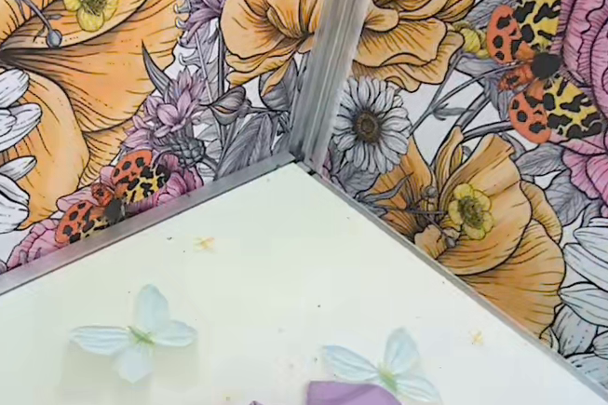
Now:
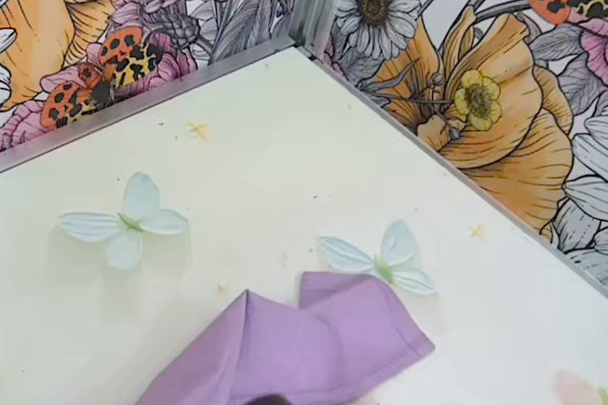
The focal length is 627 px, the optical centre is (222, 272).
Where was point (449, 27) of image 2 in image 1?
[439, 145]
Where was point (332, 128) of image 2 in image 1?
[333, 239]
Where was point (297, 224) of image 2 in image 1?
[301, 334]
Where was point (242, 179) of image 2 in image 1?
[247, 290]
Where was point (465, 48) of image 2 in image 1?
[455, 164]
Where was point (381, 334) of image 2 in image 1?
out of view
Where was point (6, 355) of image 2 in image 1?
out of view
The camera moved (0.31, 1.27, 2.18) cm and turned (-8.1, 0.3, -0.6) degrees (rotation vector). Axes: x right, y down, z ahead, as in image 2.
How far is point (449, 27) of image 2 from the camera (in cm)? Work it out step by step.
Same point in image 1: (439, 145)
Lens distortion: small, but non-square pixels can throw off triangulation
Estimated depth ≈ 71.1 cm
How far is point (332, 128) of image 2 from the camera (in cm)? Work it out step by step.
Same point in image 1: (333, 239)
Lens distortion: small, but non-square pixels can throw off triangulation
Estimated depth ≈ 71.8 cm
